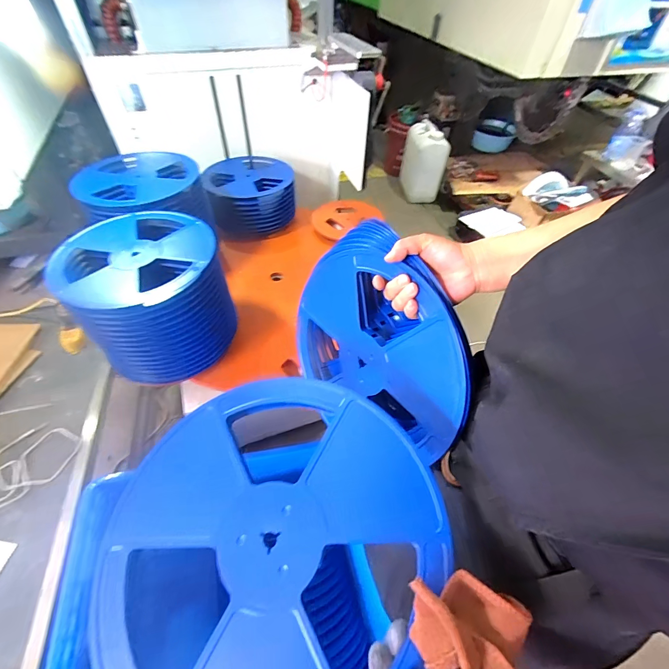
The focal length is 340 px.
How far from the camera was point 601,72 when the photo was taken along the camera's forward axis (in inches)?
68.31

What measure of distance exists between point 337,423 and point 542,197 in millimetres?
2214

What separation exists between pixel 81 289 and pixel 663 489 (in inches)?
31.37

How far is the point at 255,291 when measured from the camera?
111.9cm

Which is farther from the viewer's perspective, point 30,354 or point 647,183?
point 30,354

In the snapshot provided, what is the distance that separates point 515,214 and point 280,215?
159.2cm

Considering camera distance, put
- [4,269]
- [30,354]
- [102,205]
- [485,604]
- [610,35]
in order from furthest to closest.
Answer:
[4,269] > [610,35] > [30,354] > [102,205] > [485,604]

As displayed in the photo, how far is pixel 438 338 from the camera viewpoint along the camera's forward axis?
406 millimetres

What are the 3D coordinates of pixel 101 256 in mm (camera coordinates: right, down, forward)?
(-508, -170, 747)

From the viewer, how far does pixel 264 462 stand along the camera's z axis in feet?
2.73

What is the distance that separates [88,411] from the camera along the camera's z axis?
2.855ft

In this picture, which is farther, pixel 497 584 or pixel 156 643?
pixel 497 584

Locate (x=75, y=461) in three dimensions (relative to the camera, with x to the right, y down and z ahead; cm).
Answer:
(-60.2, 29.6, 79.8)

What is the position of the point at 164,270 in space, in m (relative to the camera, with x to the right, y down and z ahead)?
(-0.359, -0.135, 0.725)

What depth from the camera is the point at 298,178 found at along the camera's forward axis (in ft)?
5.18

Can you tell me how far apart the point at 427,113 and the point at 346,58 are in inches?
67.43

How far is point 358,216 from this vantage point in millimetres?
1354

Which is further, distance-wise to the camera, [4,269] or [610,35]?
[4,269]

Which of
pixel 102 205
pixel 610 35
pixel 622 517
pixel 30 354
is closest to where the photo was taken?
pixel 622 517

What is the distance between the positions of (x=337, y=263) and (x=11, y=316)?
1.14 m

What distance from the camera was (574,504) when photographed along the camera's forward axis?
18.7cm

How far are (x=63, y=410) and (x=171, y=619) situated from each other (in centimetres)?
78.0

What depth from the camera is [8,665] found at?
1.873 ft
